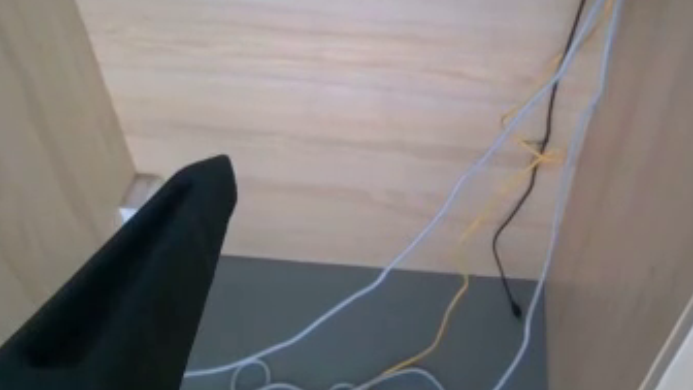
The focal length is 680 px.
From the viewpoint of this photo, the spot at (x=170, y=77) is 1053 mm away.
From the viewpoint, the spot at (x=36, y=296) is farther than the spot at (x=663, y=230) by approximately 333 mm.
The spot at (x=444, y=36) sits 913 mm from the camera.
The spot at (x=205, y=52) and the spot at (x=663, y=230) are 673 mm apart.
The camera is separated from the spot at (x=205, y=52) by 1009 mm.
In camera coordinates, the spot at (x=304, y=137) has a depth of 1088 mm.
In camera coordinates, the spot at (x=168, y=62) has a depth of 1034 mm.
